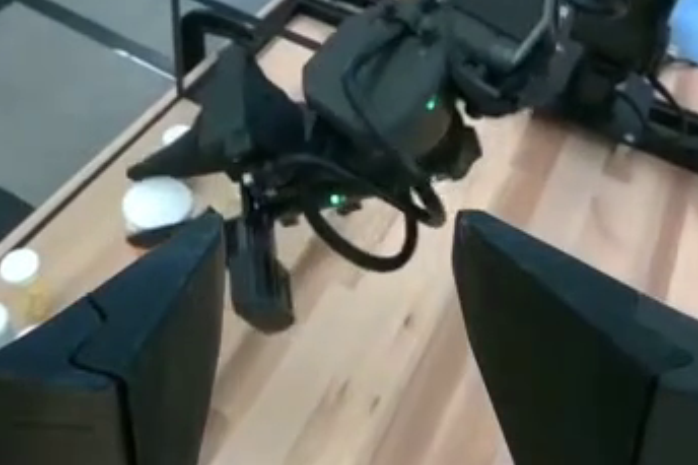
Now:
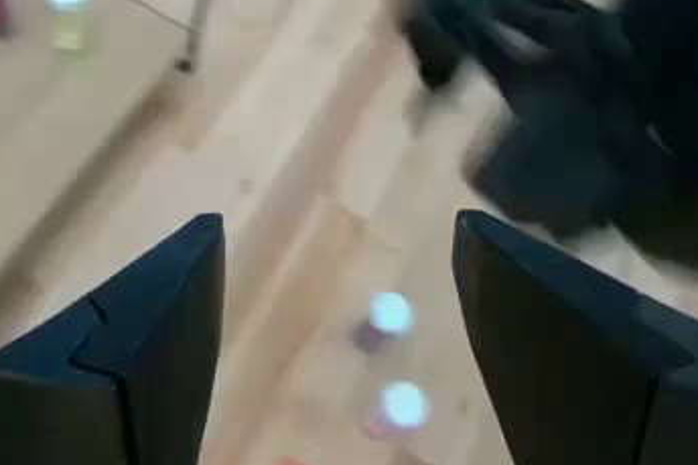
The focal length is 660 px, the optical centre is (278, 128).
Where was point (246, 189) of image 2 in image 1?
[410, 324]
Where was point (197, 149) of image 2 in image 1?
[360, 287]
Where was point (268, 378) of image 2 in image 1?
out of view
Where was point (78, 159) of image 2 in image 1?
hidden
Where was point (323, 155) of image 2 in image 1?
hidden
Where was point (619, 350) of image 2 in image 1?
on the gripper
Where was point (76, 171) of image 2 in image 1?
hidden
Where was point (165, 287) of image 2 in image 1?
on the gripper
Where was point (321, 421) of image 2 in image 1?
out of view
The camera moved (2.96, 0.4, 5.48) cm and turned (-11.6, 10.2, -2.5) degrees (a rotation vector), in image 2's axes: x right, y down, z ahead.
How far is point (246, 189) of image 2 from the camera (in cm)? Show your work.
Same point in image 1: (410, 324)
Lens distortion: small
Corrected for the turn = (410, 324) rotated by (11.6, -10.2, 2.5) degrees = (282, 185)
Parallax in x = 282 - 246 = 36 px
Pixels from centre = 282 - 278 = 4 px
Depth = (focal length × move right - pixels from centre × move ahead) / parallax = (660 × 2.96 - 4 × 5.48) / 36 = (1953.6 - 21.92) / 36 = 1931.68 / 36 = 53.7 cm
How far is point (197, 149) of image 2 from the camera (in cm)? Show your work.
Same point in image 1: (360, 287)
Lens distortion: small
Corrected for the turn = (360, 287) rotated by (11.6, -10.2, 2.5) degrees = (237, 150)
Parallax in x = 237 - 197 = 40 px
Pixels from centre = 237 - 278 = -41 px
Depth = (focal length × move right - pixels from centre × move ahead) / parallax = (660 × 2.96 - (-41) × 5.48) / 40 = (1953.6 - (-224.68)) / 40 = 2178.28 / 40 = 54.5 cm
